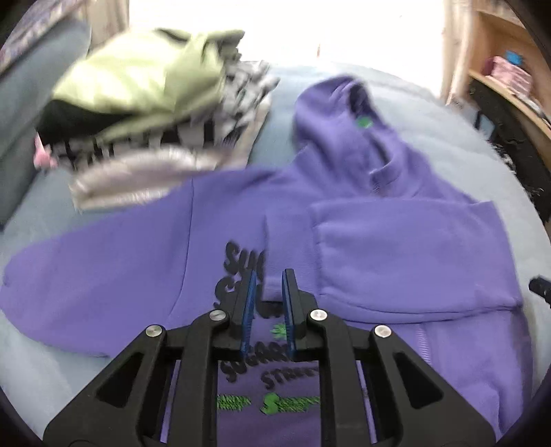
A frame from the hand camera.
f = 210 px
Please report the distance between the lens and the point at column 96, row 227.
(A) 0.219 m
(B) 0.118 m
(A)
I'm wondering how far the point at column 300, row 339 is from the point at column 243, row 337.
0.021 m
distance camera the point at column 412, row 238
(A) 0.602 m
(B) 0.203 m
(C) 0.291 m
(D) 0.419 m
(B)
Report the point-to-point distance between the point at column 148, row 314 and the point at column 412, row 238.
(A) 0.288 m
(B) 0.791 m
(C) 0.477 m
(A)
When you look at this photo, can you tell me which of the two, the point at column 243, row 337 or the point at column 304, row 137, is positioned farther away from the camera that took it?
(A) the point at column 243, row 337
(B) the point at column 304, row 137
(B)
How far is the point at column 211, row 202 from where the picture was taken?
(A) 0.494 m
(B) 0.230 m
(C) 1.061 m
(B)
